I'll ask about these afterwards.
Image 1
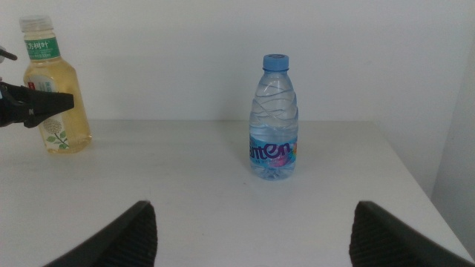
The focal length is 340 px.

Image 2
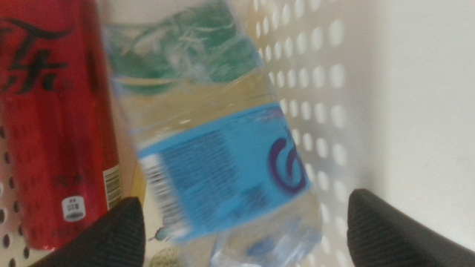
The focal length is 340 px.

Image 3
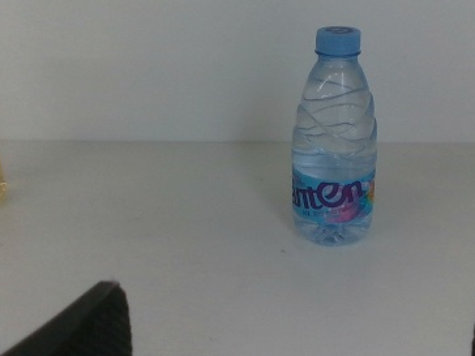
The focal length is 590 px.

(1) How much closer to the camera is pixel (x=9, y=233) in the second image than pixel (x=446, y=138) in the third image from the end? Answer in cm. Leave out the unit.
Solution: 46.8
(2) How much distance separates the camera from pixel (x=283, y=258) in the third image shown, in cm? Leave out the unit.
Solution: 44.6
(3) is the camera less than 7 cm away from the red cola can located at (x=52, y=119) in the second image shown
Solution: no
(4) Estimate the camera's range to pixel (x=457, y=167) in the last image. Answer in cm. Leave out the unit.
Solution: 58.0
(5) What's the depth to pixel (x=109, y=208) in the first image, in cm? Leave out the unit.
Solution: 40.8
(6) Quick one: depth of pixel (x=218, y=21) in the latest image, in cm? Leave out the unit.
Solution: 59.4
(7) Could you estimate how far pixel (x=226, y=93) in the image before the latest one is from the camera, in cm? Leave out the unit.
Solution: 17.7
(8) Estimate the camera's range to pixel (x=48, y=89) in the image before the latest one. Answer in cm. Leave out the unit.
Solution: 16.4
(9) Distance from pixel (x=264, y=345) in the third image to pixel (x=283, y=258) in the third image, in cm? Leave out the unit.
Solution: 9.4
